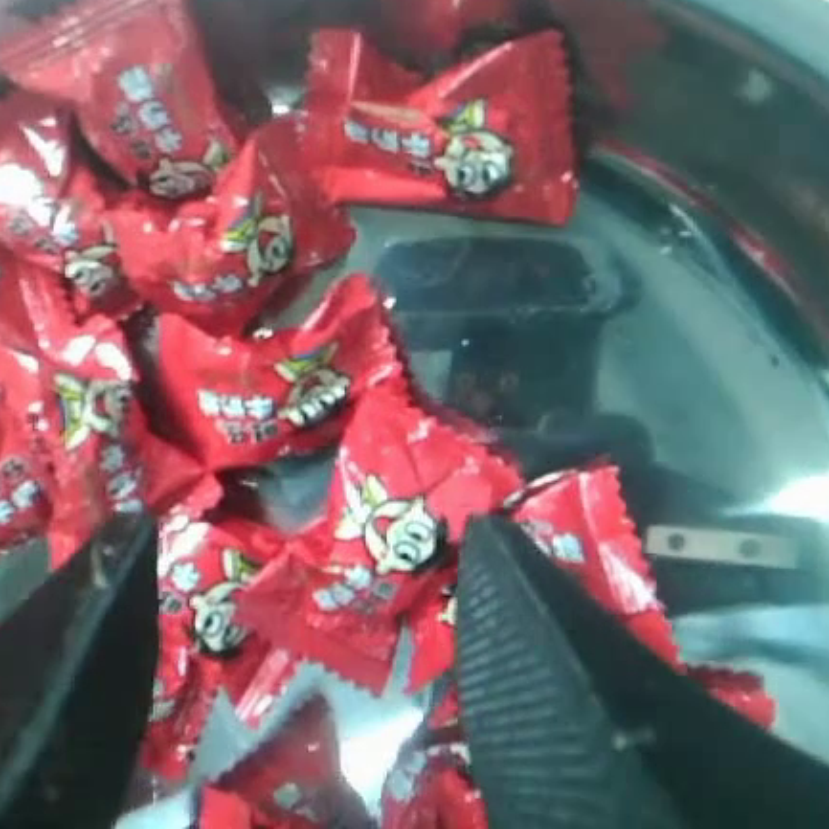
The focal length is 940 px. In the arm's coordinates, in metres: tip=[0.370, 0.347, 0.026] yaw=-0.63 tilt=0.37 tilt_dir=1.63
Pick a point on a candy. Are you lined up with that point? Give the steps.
Candy: at (387, 531)
Where the gripper would land: (343, 535)
Offset right in the image ≈ 0.007 m
Offset up in the image ≈ 0.001 m
Image right, in the arm's axes = (cos(yaw), sin(yaw)) = (cos(-0.63), sin(-0.63)) = (0.808, -0.589)
Image up, in the arm's axes = (-sin(yaw), cos(yaw)) = (0.589, 0.808)
Move = offset right * image right + offset up * image up = 0.007 * (0.808, -0.589) + 0.001 * (0.589, 0.808) = (0.006, -0.003) m
Target = tip + move = (0.370, 0.347) + (0.006, -0.003) = (0.376, 0.344) m
Length of the move = sqrt(0.006^2 + (-0.003)^2) = 0.007 m
Lined up (within 0.02 m)? 0.007 < 0.02, so yes
